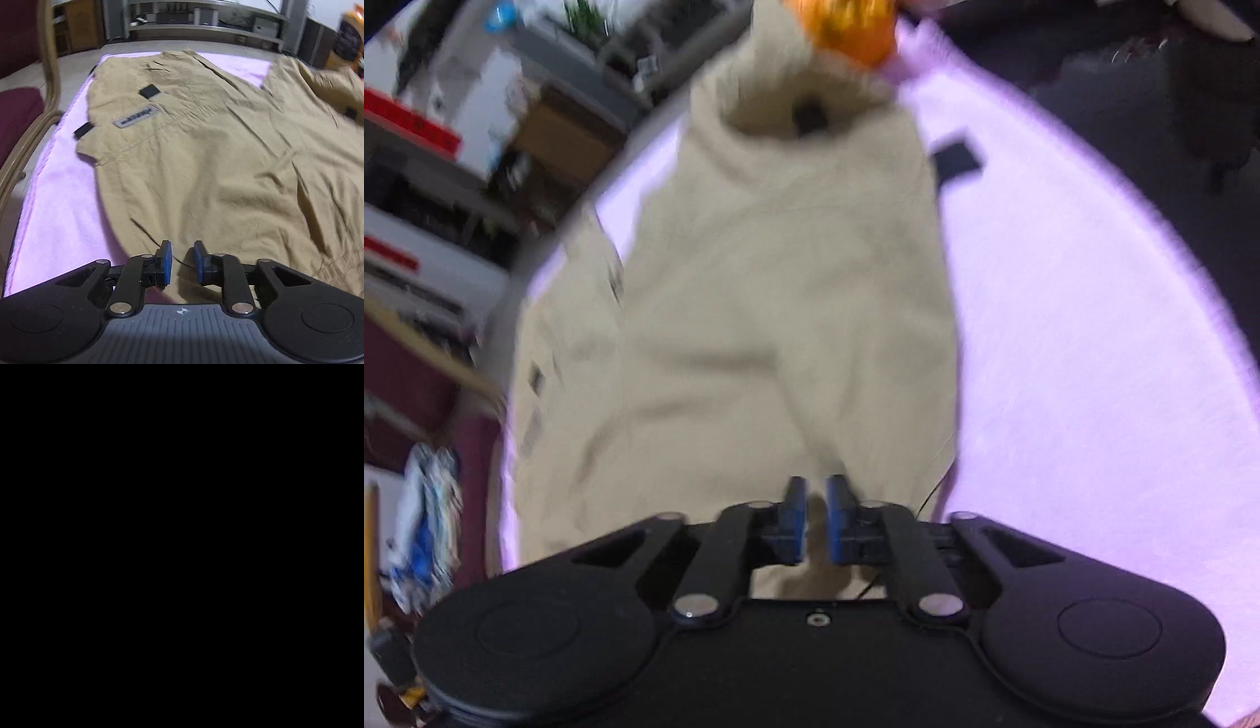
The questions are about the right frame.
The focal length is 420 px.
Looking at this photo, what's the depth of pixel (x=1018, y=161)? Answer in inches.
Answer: Somewhere near 8.0 in.
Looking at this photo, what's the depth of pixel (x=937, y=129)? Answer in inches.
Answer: Somewhere near 9.5 in.
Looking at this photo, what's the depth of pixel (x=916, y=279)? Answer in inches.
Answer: Somewhere near 7.9 in.
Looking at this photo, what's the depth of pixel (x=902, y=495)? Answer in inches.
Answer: Somewhere near 6.7 in.
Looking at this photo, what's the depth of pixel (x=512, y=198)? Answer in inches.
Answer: Somewhere near 71.0 in.
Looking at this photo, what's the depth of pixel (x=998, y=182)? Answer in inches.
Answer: Somewhere near 8.2 in.
